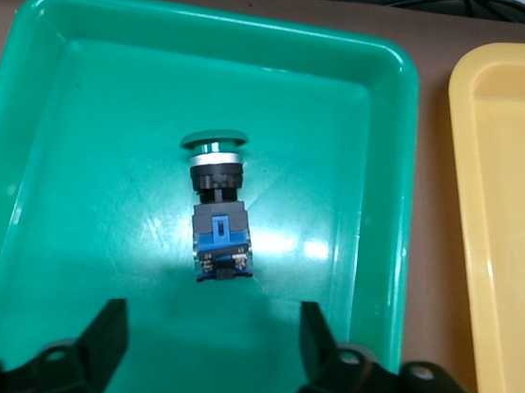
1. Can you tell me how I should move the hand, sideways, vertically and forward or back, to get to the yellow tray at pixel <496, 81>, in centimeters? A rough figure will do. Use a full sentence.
My fingers reach the yellow tray at pixel <496, 81> once I move 18 centimetres to the right, 12 centimetres up and 9 centimetres forward.
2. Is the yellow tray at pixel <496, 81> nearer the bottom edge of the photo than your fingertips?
No.
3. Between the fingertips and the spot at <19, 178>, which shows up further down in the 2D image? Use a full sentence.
In the 2D image, the fingertips appear further down.
